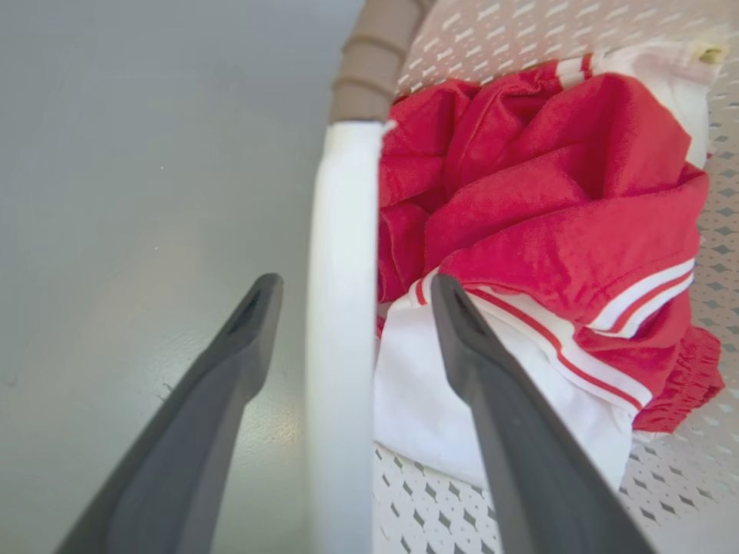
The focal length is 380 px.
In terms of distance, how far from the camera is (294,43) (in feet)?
0.601

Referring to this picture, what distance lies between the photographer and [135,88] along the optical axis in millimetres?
173

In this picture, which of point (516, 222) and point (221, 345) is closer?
point (221, 345)

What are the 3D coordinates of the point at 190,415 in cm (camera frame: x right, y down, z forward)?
(-3.2, 2.5, 6.5)

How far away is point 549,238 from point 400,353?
0.078 metres

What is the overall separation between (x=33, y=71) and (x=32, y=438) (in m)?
0.190

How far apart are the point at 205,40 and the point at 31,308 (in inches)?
6.40

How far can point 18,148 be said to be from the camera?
16.7 cm

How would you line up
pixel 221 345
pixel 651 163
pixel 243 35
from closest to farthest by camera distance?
1. pixel 221 345
2. pixel 651 163
3. pixel 243 35

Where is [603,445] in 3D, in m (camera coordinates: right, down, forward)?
(0.097, 0.070, 0.162)

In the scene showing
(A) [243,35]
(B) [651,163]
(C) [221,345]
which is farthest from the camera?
(A) [243,35]

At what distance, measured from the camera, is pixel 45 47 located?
162 mm

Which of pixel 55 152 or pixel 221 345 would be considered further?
pixel 55 152

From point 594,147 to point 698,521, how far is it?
6.49 inches

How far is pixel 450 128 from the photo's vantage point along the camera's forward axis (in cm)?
16.0

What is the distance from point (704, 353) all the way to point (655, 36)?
0.138 metres

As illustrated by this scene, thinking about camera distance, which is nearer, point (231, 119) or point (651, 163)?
point (651, 163)

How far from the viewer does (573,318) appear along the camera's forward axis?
0.141 metres

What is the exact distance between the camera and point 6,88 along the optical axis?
16.2cm

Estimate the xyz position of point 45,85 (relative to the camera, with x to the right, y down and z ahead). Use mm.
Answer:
(-159, -94, 165)

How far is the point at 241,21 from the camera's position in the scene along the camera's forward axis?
17.7 centimetres

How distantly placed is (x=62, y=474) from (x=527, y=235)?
0.261 metres

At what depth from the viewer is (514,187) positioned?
141mm
